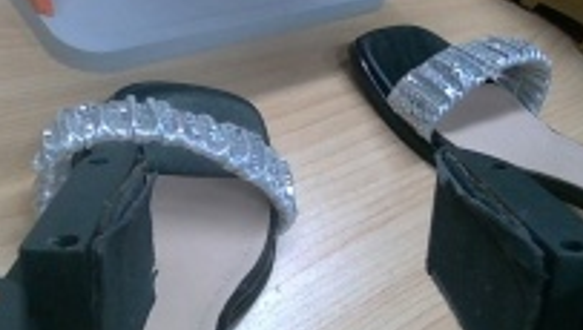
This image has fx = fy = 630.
Question: I'd like the distance from the camera to the spot at 449,30.
a. 33.8 in b. 17.2 in
Answer: b. 17.2 in

Question: Next: the spot at 466,202 or the spot at 53,1, which is closer to the camera?
a. the spot at 466,202 b. the spot at 53,1
Answer: a. the spot at 466,202

Question: What's the distance to the spot at 113,185 from the camera position?
a. 2.0 in b. 1.1 in c. 3.6 in
Answer: c. 3.6 in

Question: What distance is the spot at 219,84 from the camera at?
a. 21.4 in b. 12.4 in c. 7.1 in d. 37.1 in
Answer: b. 12.4 in

Question: Is the spot at 47,24 more than 30 in from where the picture was taken?
a. Yes b. No
Answer: b. No

